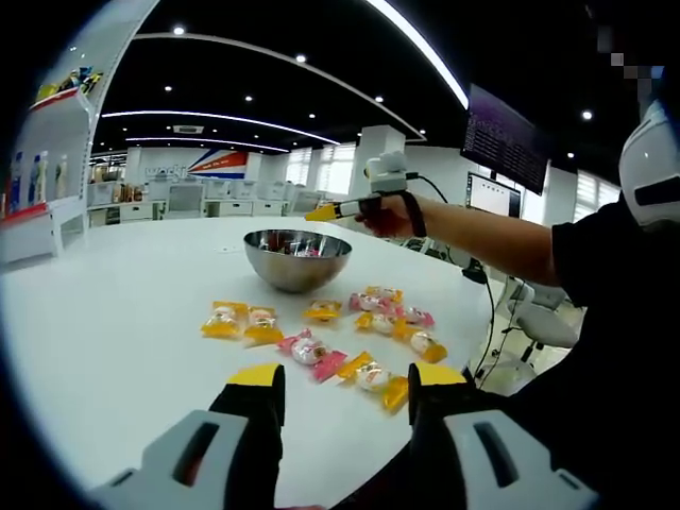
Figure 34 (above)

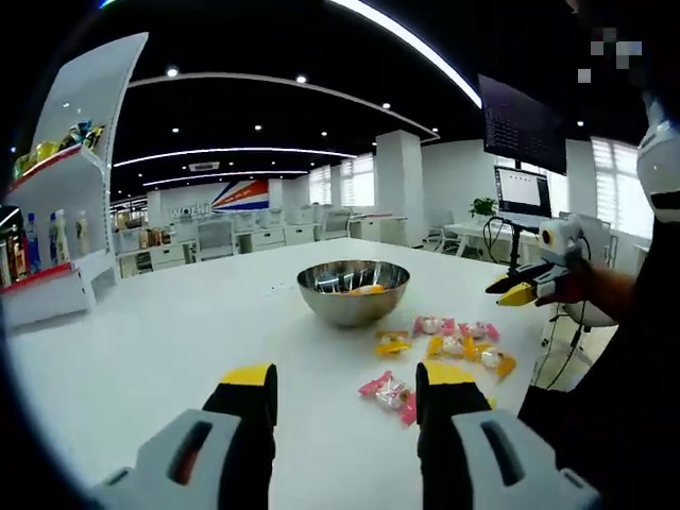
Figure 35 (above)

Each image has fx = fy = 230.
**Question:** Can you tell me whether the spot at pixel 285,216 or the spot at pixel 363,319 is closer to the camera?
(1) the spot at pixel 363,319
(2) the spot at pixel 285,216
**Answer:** (1)

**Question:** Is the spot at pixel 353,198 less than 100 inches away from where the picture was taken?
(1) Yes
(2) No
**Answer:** (2)

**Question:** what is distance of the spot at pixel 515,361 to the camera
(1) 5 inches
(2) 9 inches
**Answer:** (2)

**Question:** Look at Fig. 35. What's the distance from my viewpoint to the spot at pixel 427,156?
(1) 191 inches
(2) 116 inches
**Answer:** (1)

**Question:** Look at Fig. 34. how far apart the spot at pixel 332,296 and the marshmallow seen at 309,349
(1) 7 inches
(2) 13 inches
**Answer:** (1)

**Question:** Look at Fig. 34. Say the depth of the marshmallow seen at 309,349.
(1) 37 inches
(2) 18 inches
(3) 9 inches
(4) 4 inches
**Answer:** (3)

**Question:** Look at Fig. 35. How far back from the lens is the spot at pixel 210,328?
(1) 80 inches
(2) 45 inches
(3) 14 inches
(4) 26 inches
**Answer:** (3)

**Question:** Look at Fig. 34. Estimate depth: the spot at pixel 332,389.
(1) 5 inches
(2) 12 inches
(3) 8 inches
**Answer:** (3)

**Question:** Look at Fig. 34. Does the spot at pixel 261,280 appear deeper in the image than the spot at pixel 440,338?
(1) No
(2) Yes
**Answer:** (2)

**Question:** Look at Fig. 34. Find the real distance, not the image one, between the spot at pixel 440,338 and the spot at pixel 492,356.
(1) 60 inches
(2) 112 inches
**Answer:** (1)

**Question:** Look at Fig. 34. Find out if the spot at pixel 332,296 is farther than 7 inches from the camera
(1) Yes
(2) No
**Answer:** (1)

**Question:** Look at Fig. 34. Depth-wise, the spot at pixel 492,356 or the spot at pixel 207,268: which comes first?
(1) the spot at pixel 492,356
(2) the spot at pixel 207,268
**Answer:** (2)

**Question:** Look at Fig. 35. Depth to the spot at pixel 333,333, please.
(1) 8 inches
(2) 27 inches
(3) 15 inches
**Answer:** (3)

